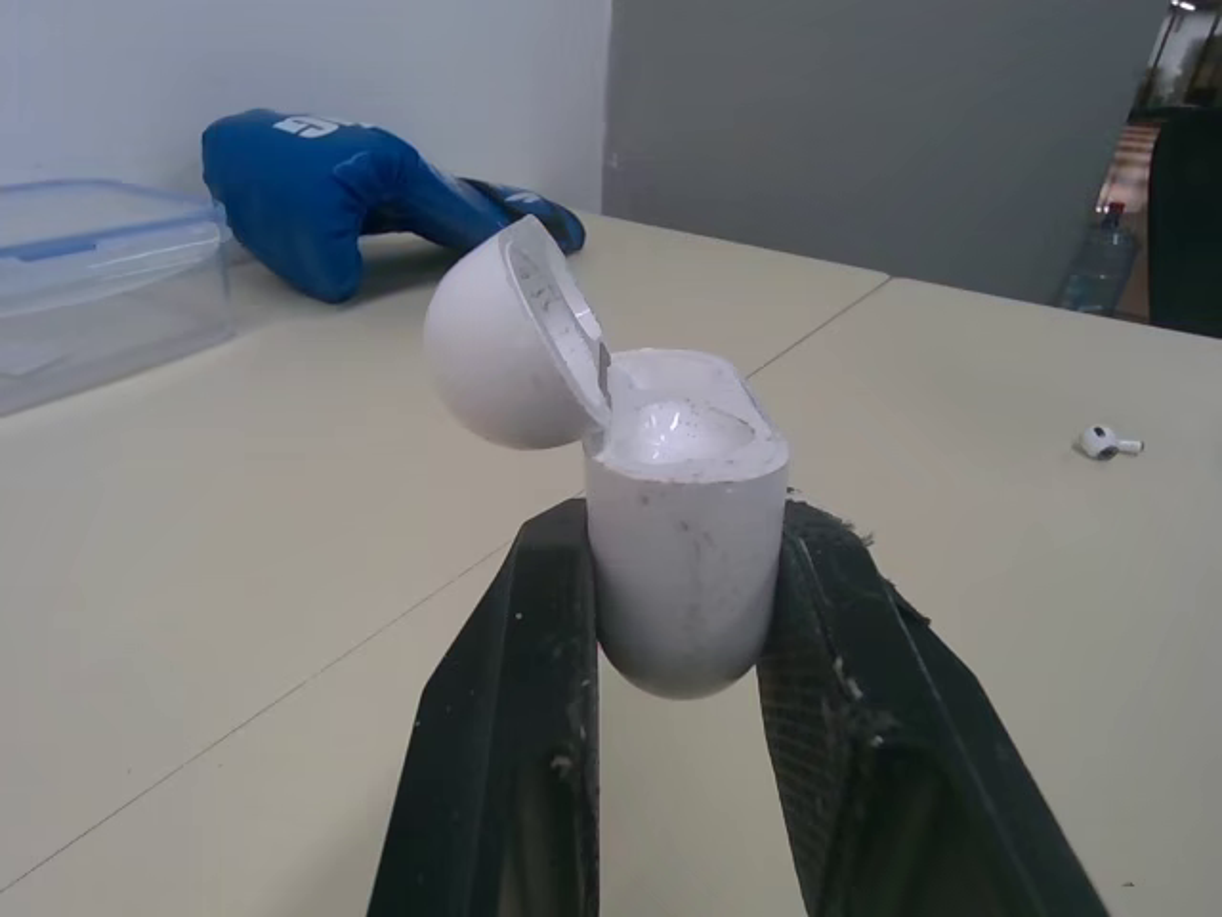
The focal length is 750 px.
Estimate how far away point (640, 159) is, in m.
0.912
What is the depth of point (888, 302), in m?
0.620
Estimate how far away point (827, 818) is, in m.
0.066
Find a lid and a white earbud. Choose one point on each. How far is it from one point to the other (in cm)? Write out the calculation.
Lid: at (516, 348), depth ≈ 7.1 cm
White earbud: at (1100, 444), depth ≈ 38.3 cm
Difference in the image plane ≈ 26.2 cm
Depth difference = 38.3 - 7.1 = 31.2 cm
Straight-line distance = √(difference in the image plane² + depth difference²) = √(26.2² + 31.2²) = 40.7 cm
